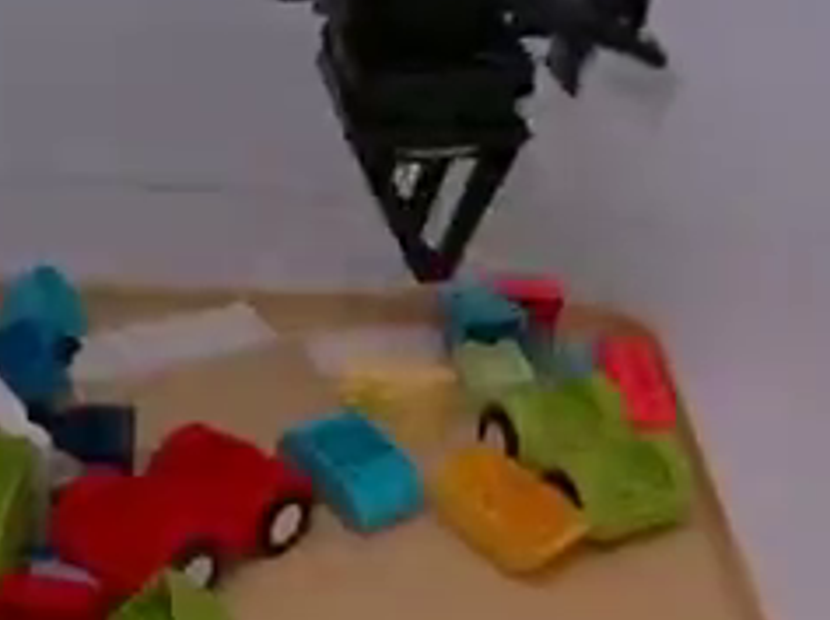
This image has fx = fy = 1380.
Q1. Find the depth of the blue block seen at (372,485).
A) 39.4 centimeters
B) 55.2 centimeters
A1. B) 55.2 centimeters

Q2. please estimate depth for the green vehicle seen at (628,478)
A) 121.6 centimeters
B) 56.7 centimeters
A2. B) 56.7 centimeters

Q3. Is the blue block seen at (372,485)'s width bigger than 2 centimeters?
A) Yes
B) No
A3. A) Yes

